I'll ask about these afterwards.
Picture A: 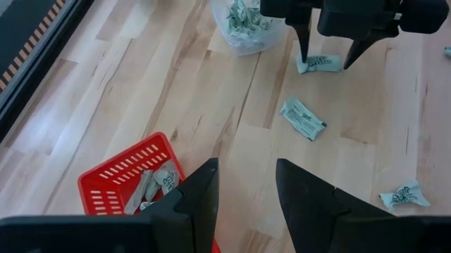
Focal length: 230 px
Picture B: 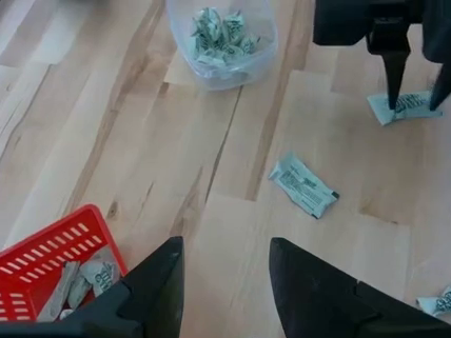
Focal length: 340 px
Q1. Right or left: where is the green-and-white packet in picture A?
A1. Right.

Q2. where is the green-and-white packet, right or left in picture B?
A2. Right.

